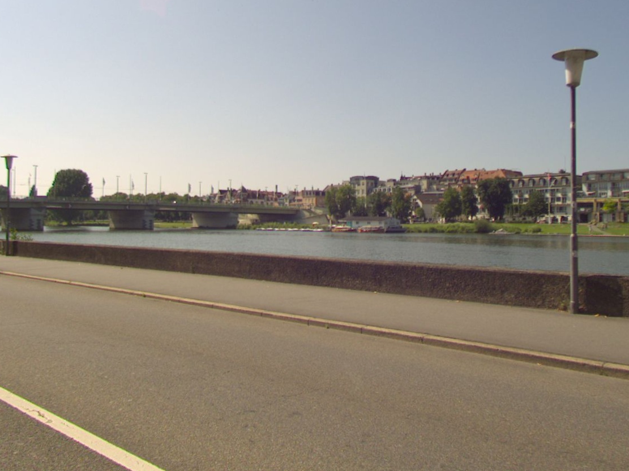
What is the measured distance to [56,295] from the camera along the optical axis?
38.3ft

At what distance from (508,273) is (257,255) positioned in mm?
6017

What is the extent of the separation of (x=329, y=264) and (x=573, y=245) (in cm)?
490

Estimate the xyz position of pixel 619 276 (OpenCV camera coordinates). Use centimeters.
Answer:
(446, 57, 842)

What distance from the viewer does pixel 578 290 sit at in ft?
28.6

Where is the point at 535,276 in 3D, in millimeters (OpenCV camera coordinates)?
(3540, 631, 9196)

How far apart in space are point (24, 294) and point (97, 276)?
3.37m

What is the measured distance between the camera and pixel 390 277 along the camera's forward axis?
1098 cm

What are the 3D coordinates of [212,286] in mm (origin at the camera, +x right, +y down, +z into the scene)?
(-2297, 1104, 12759)

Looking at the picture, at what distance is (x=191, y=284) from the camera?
43.0 ft

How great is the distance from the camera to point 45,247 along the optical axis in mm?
20422

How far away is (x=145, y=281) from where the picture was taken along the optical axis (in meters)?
13.8

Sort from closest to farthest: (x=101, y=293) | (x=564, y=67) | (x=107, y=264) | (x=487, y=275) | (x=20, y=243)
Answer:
(x=564, y=67)
(x=487, y=275)
(x=101, y=293)
(x=107, y=264)
(x=20, y=243)

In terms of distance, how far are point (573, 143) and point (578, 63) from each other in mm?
1179

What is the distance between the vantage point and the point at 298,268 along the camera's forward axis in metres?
12.5

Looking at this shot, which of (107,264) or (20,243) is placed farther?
(20,243)

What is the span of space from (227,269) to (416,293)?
17.2ft

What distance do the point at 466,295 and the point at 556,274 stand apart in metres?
1.53

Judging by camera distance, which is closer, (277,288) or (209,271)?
(277,288)

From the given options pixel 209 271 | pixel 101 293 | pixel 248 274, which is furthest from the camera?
pixel 209 271

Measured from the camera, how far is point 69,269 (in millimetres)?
17243

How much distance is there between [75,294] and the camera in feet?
38.8

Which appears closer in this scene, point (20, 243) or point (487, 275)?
point (487, 275)
